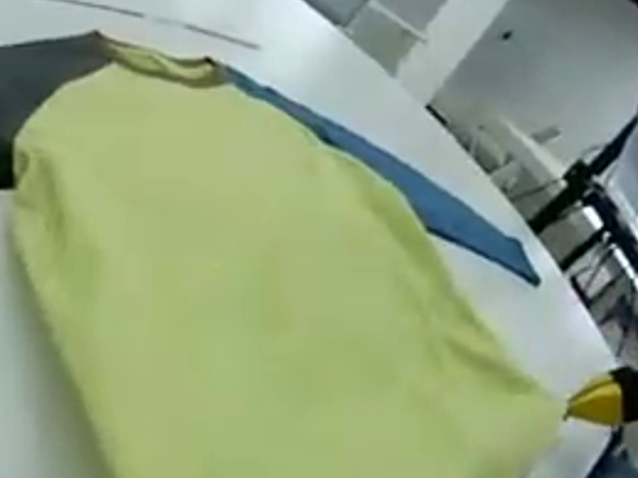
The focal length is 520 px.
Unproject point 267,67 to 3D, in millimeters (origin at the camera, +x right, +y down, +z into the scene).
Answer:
(-49, -199, 580)

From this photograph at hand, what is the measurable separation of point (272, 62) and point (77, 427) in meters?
0.535

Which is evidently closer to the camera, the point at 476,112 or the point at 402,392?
the point at 402,392

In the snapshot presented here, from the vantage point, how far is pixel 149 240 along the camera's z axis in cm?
23.2

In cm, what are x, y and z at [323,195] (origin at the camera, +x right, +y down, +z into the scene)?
(0.4, -3.1, 38.1)

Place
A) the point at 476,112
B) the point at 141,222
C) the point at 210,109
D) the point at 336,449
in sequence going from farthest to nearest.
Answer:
the point at 476,112 > the point at 210,109 > the point at 141,222 > the point at 336,449

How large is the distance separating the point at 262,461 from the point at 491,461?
0.158 m

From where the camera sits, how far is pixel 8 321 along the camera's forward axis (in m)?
0.168

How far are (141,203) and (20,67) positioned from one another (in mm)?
154

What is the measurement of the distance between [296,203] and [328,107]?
28.1cm

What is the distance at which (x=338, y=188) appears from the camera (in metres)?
0.404

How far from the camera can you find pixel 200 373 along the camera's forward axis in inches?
7.56

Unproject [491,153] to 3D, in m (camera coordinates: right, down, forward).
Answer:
(1.088, -0.561, 3.107)

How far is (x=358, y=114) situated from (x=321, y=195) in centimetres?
29.9

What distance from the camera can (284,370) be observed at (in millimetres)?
222

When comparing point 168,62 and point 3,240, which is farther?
point 168,62

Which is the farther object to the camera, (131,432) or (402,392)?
(402,392)

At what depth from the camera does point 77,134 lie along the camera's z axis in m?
0.270

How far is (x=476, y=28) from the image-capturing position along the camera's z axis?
4.578m

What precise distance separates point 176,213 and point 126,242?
4.8cm

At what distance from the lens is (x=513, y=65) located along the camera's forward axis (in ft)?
16.406

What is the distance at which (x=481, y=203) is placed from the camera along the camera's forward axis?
0.719 m

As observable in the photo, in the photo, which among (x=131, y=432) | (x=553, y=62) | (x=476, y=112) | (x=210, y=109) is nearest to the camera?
(x=131, y=432)
